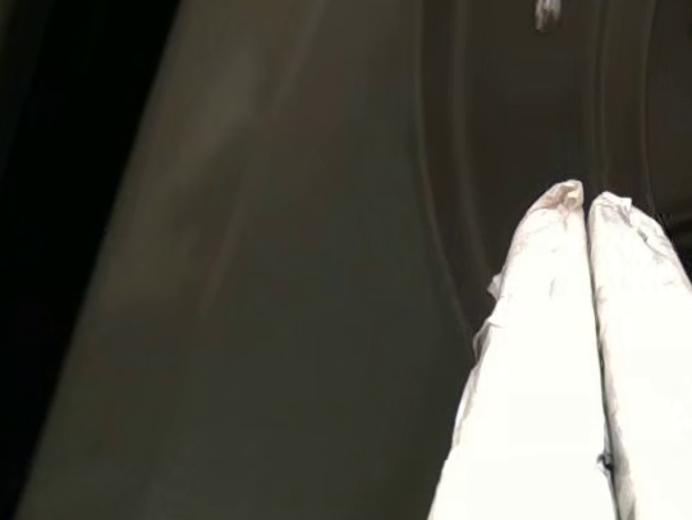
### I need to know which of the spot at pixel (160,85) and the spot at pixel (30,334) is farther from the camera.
spot at pixel (30,334)

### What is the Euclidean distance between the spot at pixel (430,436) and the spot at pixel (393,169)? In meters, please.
0.102

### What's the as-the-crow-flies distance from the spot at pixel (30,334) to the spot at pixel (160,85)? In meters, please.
0.100

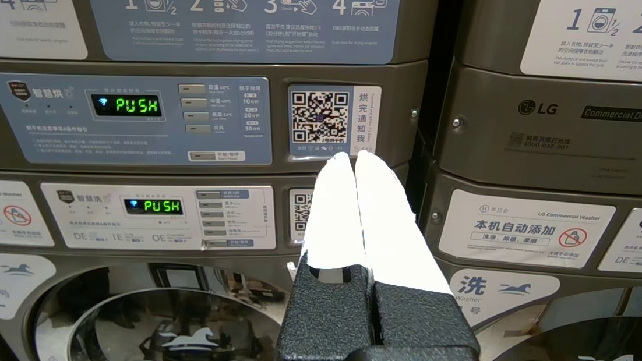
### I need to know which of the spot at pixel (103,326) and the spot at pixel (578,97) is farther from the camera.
spot at pixel (103,326)

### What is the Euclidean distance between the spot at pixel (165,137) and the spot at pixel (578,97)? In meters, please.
0.433

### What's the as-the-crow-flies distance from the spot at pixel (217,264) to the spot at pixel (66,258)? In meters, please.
0.206

